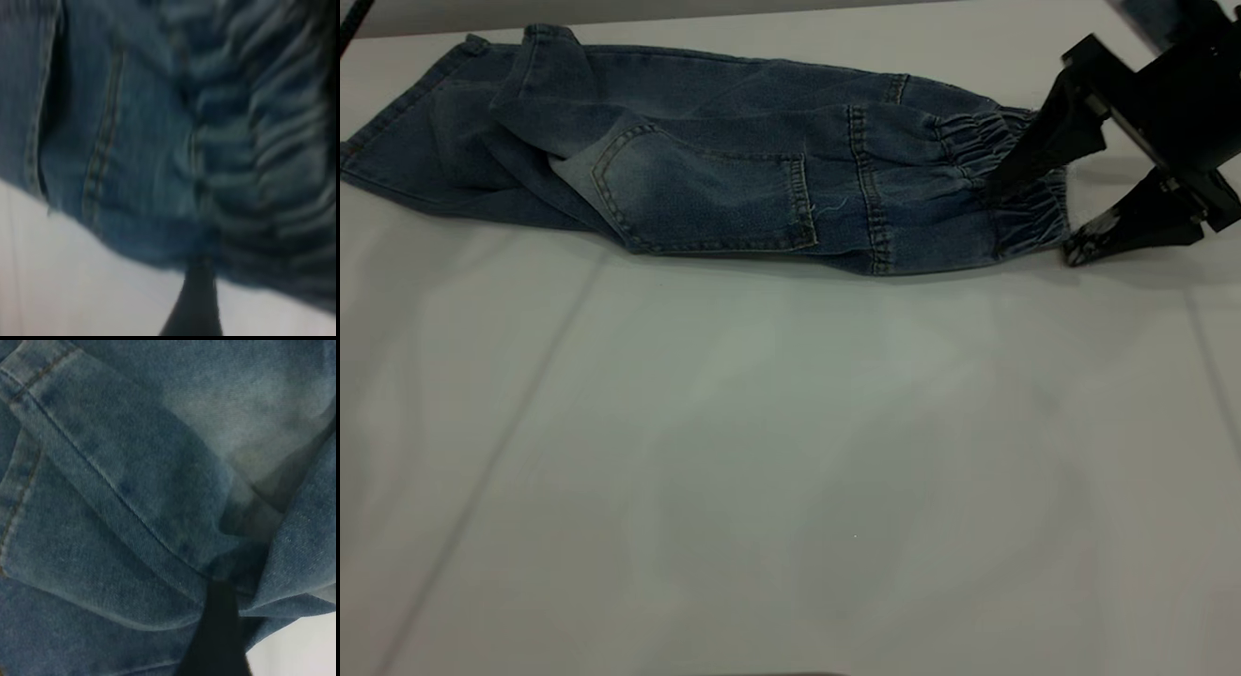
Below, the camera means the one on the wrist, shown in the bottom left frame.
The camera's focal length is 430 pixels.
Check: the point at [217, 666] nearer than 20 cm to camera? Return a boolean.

True

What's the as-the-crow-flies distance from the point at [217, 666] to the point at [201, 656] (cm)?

Around 0.4 cm.

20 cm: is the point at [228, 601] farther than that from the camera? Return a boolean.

False

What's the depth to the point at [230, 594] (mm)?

112 mm from the camera.

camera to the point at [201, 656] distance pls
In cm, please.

Depth: 8.6 cm.

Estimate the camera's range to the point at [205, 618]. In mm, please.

About 102 mm from the camera.

